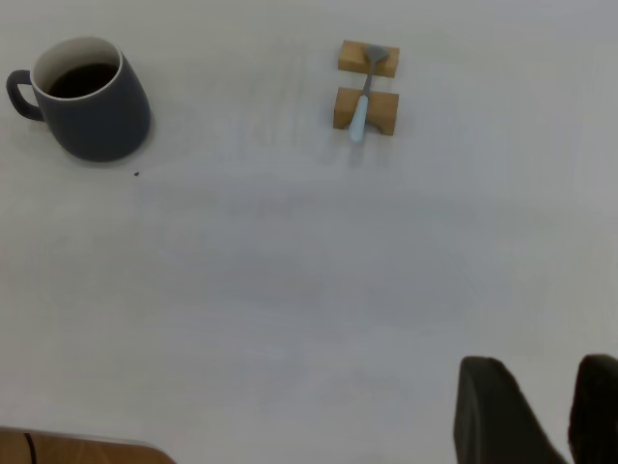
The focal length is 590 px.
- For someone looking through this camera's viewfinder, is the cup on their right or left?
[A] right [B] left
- [B] left
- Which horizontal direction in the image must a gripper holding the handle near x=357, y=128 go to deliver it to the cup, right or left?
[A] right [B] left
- [B] left
